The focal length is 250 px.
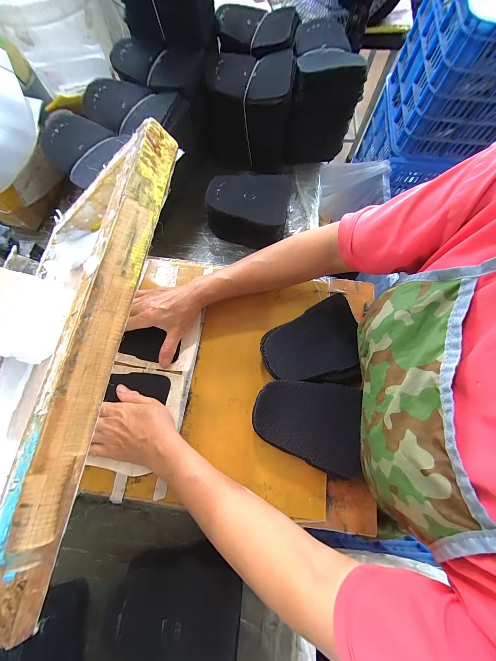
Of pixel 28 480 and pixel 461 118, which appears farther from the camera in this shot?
pixel 461 118

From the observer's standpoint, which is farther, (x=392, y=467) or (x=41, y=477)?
(x=392, y=467)

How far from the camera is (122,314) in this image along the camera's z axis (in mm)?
185

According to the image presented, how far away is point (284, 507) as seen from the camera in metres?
0.325

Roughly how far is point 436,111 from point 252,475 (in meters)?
0.991

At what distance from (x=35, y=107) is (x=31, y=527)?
0.663 meters

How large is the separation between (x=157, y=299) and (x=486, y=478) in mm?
376

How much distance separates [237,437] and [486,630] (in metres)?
0.261

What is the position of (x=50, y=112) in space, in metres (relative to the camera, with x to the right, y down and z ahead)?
(-0.380, -0.419, 0.481)

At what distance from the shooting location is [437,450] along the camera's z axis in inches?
6.68

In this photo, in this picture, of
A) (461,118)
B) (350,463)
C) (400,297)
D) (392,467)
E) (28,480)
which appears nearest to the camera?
(28,480)

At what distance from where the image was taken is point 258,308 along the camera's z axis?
1.344ft

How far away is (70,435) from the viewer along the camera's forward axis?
0.154 metres

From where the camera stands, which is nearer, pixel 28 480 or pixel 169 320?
pixel 28 480

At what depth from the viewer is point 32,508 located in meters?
0.137

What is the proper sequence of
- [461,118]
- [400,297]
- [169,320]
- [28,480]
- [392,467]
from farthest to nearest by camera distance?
[461,118] > [169,320] > [400,297] > [392,467] > [28,480]

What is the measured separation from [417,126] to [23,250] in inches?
39.44

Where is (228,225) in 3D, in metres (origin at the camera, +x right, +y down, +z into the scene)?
(-0.036, -0.192, 0.457)

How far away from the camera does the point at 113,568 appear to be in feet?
1.108

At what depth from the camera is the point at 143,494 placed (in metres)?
0.329

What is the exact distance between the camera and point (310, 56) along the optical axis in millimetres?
424

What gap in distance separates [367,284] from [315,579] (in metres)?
0.388

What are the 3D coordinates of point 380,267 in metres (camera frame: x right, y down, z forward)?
(0.159, -0.076, 0.302)
